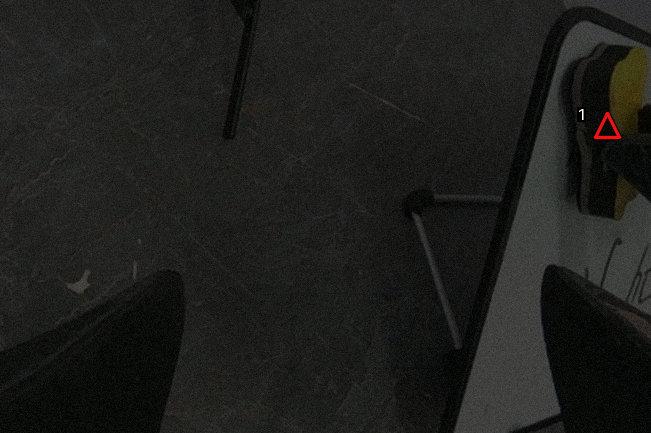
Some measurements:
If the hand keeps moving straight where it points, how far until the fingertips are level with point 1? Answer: 10.0 cm
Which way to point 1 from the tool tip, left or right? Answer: right
